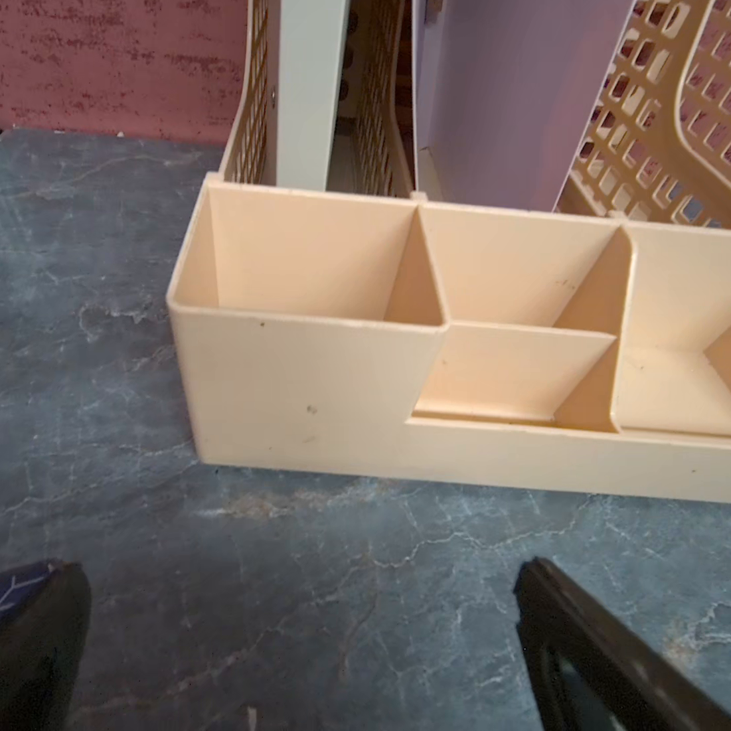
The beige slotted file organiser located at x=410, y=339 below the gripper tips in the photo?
no

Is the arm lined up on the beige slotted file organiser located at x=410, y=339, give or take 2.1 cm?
no

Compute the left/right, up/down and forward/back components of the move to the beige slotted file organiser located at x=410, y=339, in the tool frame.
right 3.2 cm, up 2.5 cm, forward 5.5 cm

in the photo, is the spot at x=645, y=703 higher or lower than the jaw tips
lower

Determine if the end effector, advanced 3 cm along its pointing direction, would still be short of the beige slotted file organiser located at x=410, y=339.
yes

